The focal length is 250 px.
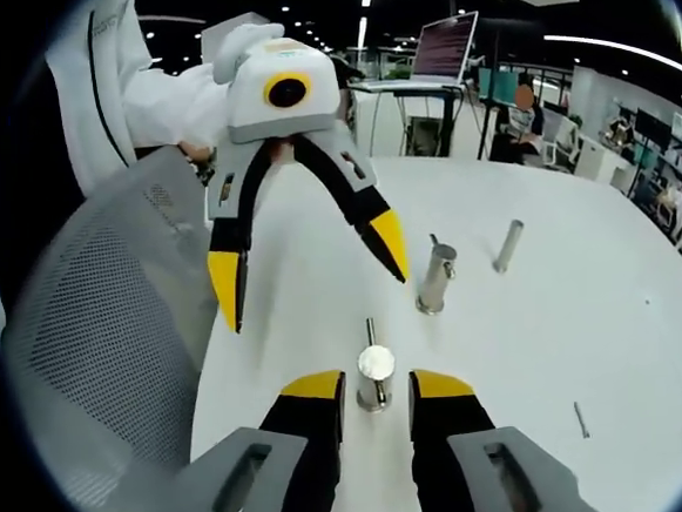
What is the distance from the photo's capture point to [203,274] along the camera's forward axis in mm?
250

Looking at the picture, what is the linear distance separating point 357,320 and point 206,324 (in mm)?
159

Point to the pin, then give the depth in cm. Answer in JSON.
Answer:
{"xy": [376, 369], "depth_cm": 11.1}

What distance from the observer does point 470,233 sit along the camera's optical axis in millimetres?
292

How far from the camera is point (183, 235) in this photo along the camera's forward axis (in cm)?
23.6

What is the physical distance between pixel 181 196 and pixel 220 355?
181mm

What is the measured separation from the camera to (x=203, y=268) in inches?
9.92

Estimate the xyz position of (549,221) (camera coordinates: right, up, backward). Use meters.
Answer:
(0.349, 0.062, -0.309)

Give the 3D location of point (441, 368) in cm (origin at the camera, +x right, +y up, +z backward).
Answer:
(7.7, -8.7, -16.7)

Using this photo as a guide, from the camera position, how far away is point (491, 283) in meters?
0.23

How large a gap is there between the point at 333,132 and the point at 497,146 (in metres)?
2.34

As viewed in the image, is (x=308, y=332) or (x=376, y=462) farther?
(x=308, y=332)

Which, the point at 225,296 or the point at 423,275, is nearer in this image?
the point at 225,296

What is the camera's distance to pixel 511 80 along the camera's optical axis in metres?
1.06

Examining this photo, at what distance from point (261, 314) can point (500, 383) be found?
21.7 centimetres

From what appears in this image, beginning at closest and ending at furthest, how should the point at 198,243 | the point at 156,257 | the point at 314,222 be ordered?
the point at 156,257
the point at 198,243
the point at 314,222

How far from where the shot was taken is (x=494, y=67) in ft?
3.49

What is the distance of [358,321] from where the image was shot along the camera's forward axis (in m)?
0.21
